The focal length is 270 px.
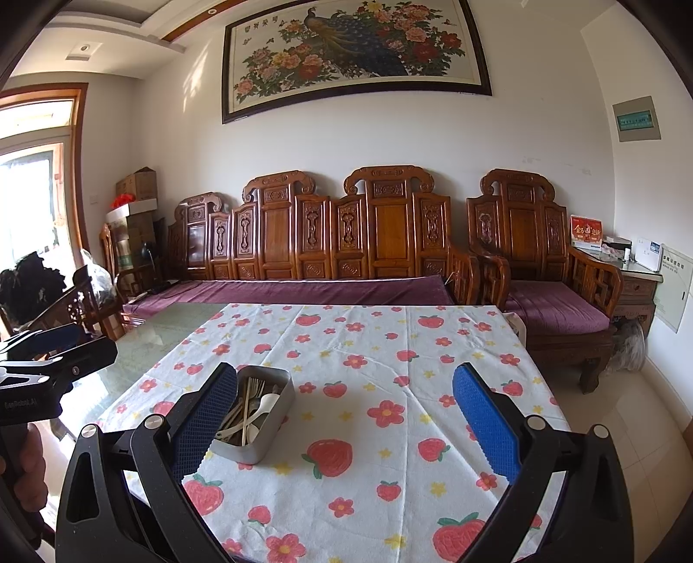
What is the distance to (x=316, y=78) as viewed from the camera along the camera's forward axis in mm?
1291

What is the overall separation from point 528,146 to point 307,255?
5.214 feet

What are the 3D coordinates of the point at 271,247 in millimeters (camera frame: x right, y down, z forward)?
(-474, -285, 1658)

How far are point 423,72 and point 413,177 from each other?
723mm

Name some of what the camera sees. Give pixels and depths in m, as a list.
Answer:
- cloth (368,411): 0.472 m
- wooden armchair (554,303): 0.954 m
- tin (256,451): 0.353 m

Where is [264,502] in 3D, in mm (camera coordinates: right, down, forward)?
(-118, 310, 290)

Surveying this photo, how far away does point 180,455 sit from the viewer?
0.06 metres

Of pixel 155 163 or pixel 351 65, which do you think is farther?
pixel 155 163

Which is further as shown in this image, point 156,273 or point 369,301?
point 156,273

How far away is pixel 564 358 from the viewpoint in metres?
0.82

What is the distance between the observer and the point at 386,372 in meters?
0.58

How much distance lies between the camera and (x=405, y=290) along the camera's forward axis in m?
1.30

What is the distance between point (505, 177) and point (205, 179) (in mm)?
2060

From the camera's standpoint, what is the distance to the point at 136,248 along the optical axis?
5.268 feet

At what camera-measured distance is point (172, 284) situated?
5.691ft

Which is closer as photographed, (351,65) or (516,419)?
(516,419)

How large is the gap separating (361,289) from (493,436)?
1.30m

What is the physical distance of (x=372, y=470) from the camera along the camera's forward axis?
345mm
